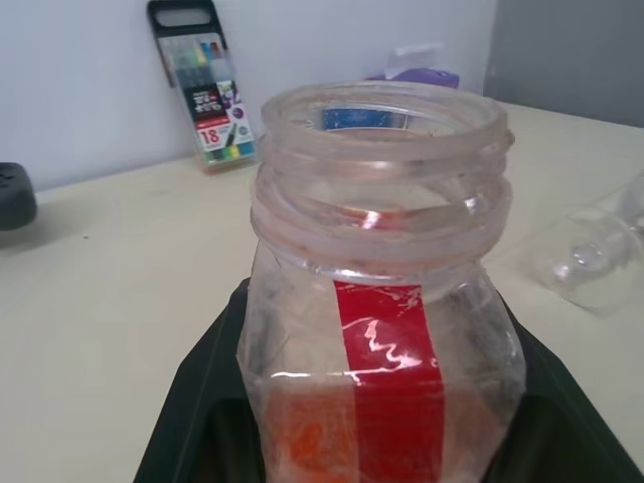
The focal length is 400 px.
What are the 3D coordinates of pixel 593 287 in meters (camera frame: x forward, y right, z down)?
(0.264, 0.182, 0.030)

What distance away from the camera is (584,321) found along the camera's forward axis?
0.790ft

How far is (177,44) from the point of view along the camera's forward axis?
46.7 cm

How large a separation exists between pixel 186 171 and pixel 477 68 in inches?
24.18

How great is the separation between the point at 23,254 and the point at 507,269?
1.319 feet

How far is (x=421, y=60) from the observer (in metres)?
0.628

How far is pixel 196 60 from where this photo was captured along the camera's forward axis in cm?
47.2

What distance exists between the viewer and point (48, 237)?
1.209ft

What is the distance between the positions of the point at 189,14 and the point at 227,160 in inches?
7.15

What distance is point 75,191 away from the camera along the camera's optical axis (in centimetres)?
45.8

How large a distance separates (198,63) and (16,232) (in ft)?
0.884

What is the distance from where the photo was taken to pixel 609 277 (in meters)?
0.271

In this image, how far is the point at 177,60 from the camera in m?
0.463

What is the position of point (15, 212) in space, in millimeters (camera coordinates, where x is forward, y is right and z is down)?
(332, -259, -26)

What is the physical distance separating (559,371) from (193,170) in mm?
494

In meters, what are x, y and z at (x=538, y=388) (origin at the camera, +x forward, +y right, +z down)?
(0.064, 0.035, 0.024)

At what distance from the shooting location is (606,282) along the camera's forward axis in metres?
0.268
